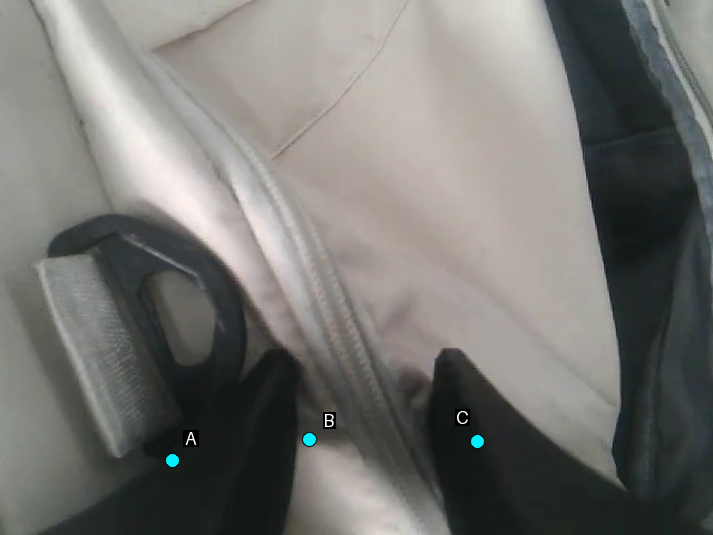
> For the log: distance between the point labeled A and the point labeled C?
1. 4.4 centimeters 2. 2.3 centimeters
1
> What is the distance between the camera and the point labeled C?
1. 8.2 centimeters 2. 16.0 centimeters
1
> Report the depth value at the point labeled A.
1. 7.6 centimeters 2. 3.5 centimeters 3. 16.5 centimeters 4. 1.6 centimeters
1
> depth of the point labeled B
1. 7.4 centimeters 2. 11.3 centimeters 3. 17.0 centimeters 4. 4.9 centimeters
2
